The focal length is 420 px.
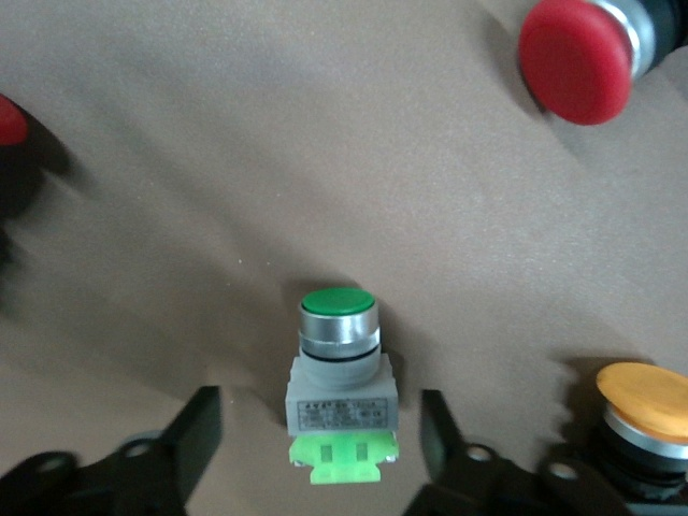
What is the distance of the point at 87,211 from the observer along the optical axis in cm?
14.3

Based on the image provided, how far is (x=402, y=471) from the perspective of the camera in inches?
6.84

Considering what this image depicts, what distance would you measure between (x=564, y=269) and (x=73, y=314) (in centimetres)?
18.2

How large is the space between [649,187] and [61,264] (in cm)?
21.0

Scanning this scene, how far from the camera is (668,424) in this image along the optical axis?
131 millimetres

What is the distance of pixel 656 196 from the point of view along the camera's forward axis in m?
0.15

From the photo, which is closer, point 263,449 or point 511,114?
point 511,114

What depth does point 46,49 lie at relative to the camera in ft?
0.43

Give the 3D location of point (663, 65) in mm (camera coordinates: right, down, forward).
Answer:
(103, -65, 135)

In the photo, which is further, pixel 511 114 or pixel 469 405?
pixel 469 405

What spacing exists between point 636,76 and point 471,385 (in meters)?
0.12

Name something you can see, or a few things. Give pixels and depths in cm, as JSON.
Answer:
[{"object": "round green cap", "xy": [339, 301], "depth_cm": 13.6}]

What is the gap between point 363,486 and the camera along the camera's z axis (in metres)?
0.17

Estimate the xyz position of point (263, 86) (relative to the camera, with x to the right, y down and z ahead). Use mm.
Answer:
(-27, -57, 134)

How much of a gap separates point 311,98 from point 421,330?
9.1cm

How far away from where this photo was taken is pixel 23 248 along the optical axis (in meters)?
0.14

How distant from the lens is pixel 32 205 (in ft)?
0.46
